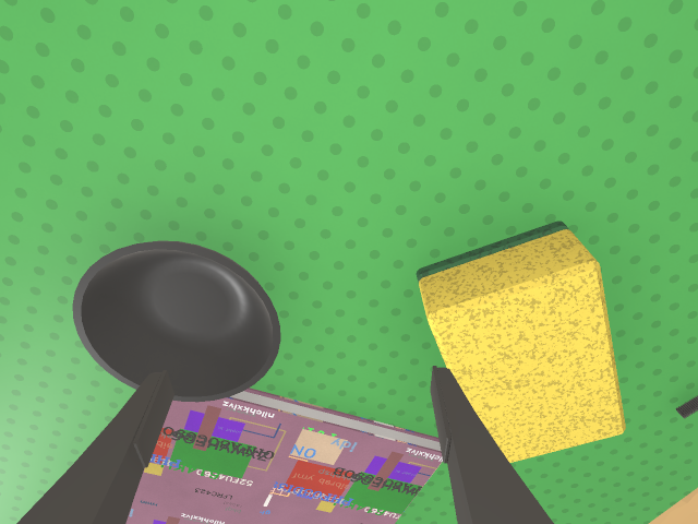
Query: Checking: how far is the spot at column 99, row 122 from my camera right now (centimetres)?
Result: 16.5
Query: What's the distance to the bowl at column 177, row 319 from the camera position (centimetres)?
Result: 20.4
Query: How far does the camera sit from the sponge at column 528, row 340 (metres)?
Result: 0.176
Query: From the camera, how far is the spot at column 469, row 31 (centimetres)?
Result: 15.3
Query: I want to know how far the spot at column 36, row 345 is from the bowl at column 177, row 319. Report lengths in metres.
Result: 0.068
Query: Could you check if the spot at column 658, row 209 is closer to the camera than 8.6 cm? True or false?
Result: false
